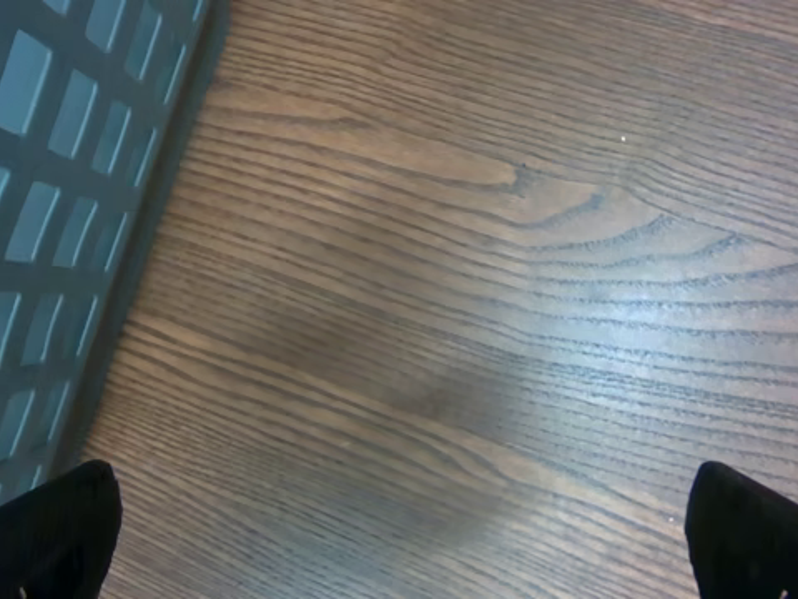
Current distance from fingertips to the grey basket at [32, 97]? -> About 14.8 centimeters.
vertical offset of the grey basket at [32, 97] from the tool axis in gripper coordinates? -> 5.7 centimeters up.
